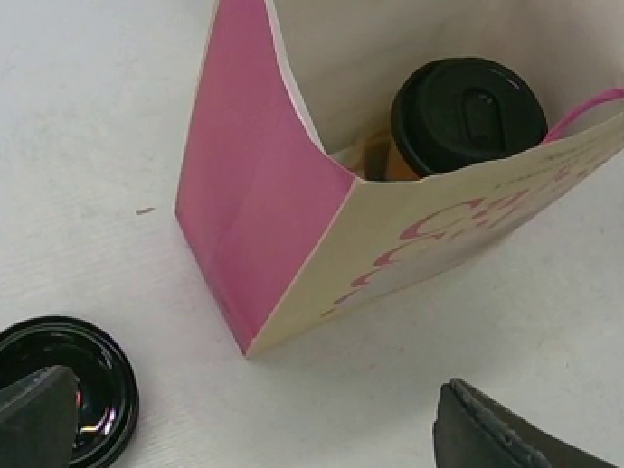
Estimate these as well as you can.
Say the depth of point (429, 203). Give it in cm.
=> 23.8 centimetres
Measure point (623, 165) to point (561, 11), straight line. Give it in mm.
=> 210 millimetres
